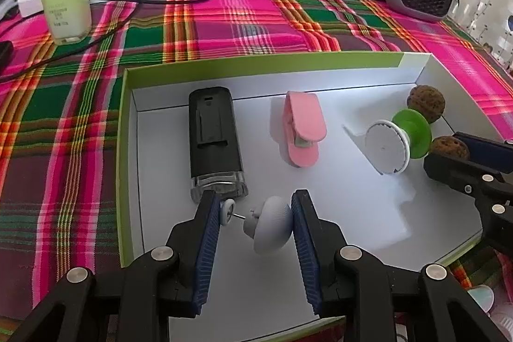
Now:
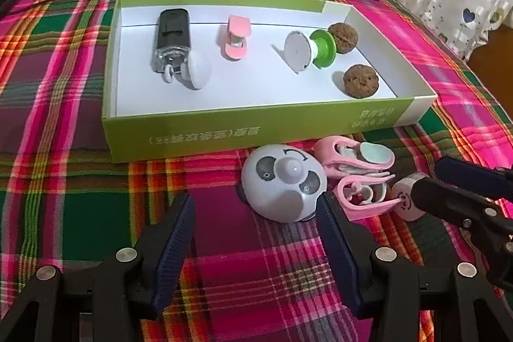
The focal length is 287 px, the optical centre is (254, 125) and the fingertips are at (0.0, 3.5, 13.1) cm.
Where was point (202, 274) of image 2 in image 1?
out of view
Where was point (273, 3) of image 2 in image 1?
[339, 63]
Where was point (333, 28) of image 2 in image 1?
[418, 95]
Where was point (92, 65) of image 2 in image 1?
[103, 186]
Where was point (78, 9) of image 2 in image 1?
[80, 75]
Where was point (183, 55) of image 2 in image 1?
[236, 189]
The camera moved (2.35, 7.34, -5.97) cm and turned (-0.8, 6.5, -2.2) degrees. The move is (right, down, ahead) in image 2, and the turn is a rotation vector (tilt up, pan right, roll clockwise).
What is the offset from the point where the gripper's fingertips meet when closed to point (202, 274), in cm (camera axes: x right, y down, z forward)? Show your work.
In image 1: out of view, so can't triangulate
Depth by eye ~ 11.7 cm
Right of the camera ~ -2.4 cm
Down from the camera ~ 6.8 cm
Offset = (right, down, depth) - fingertips = (-2.4, 6.8, 11.7) - (0.0, 3.5, 13.1) = (-2.4, 3.3, -1.4) cm
Between the fingers? no
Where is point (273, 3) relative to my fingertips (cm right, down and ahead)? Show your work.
In image 1: (339, 63)
Lens distortion: too large to triangulate
Depth by eye ~ 25.9 cm
Right of the camera ~ 1.8 cm
Down from the camera ~ -11.8 cm
Offset = (right, down, depth) - fingertips = (1.8, -11.8, 25.9) - (0.0, 3.5, 13.1) = (1.8, -15.3, 12.8) cm
Between the fingers? no
